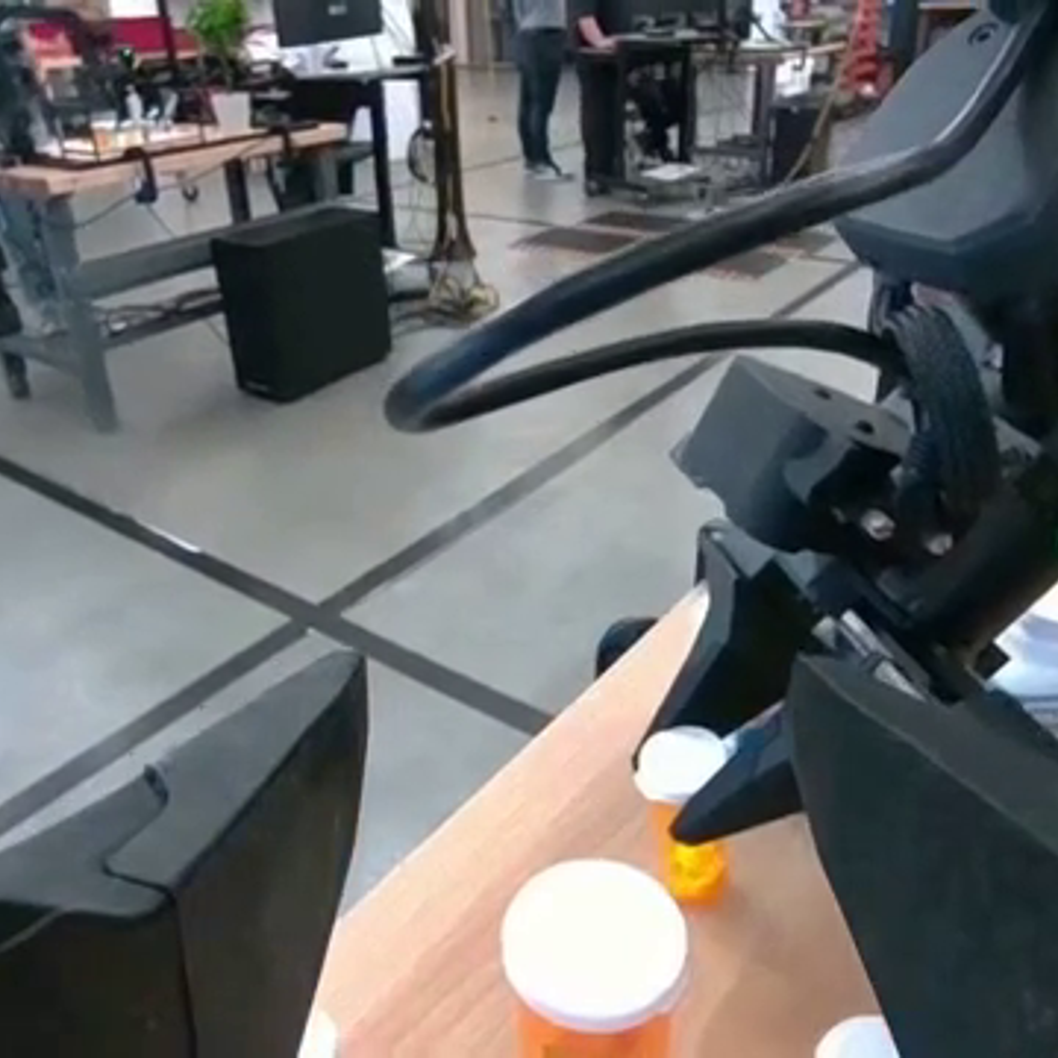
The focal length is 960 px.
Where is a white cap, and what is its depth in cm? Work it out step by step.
Location: (595, 930)
Edge pixels: (504, 947), (686, 947)
Apparent span = 686 − 504 = 182 px
Real span ≈ 4.4 cm
Depth = focal length × real span / apparent span = 960 × 4.4 / 182 = 23.2 cm
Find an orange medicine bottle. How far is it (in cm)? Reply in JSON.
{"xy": [686, 750], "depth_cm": 29.8}
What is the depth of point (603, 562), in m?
2.388
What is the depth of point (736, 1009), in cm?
28.1
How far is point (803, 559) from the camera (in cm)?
27.2
